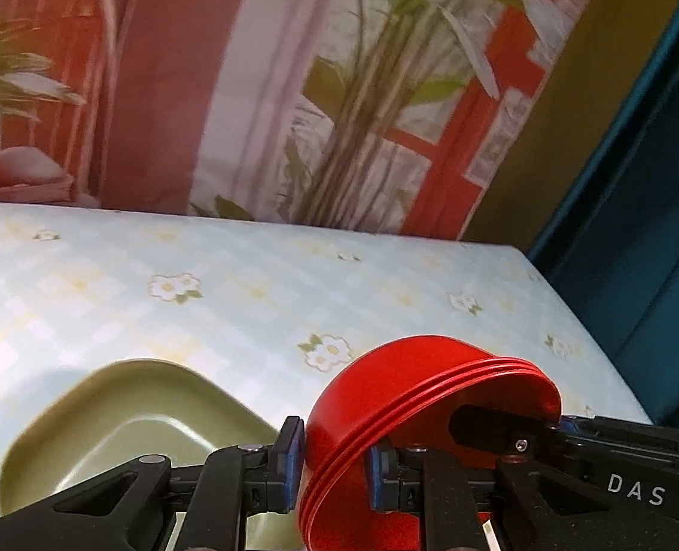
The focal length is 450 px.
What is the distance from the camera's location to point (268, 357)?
0.326m

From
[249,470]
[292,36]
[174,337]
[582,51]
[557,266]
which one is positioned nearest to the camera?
[249,470]

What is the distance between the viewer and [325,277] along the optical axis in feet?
1.413

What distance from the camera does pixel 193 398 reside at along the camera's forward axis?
235 millimetres

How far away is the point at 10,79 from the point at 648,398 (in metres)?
0.819

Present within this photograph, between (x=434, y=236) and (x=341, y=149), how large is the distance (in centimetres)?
19.7

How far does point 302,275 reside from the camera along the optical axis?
16.56 inches

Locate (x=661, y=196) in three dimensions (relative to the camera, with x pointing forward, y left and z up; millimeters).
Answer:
(503, -445, 121)

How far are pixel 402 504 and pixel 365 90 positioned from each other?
455 millimetres

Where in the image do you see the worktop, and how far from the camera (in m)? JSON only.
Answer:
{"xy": [161, 288], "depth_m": 0.341}

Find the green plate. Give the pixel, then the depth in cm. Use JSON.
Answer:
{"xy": [119, 432], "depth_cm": 21.9}

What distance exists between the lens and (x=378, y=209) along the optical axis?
22.64 inches

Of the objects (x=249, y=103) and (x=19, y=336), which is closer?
(x=19, y=336)

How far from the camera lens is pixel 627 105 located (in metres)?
0.607

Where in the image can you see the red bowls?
[400,390]

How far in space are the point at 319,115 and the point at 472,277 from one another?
262mm

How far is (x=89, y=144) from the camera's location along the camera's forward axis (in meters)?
0.424

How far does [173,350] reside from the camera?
0.981ft

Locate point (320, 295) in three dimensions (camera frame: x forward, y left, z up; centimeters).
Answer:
(40.5, 1.7, -1.8)

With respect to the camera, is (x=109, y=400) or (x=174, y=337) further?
(x=174, y=337)
